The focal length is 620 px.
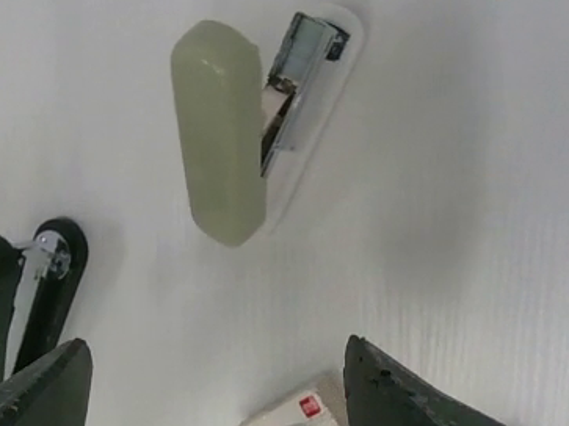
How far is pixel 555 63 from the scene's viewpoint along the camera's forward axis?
0.803 feet

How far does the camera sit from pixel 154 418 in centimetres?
32.6

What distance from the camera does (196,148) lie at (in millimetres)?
227

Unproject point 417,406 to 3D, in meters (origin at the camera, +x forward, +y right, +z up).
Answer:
(0.101, 0.022, -0.032)

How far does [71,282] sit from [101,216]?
0.042m

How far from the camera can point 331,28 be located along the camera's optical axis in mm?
255

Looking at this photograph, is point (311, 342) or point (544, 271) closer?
point (544, 271)

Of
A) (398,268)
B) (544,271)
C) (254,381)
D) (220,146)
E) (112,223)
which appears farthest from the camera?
(112,223)

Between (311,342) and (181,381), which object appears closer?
(311,342)

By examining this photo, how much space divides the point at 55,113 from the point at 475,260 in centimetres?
23.6

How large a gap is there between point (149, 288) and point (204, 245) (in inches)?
1.69

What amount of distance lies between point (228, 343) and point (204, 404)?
0.037 metres

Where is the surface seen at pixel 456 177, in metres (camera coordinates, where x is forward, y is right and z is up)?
(0.260, 0.070, 0.014)

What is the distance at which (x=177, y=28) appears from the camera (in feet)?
1.011

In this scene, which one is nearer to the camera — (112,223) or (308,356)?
(308,356)

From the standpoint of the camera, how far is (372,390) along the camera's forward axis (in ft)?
0.400

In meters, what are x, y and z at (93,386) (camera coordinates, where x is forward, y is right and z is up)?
(0.342, -0.111, -0.101)

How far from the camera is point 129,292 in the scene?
0.328m

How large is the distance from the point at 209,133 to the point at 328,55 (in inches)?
3.10

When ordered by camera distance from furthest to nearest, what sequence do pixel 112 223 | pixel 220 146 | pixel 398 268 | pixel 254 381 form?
pixel 112 223 > pixel 254 381 > pixel 398 268 > pixel 220 146

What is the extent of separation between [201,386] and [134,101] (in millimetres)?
153

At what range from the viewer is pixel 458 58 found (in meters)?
0.258

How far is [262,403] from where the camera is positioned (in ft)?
0.983
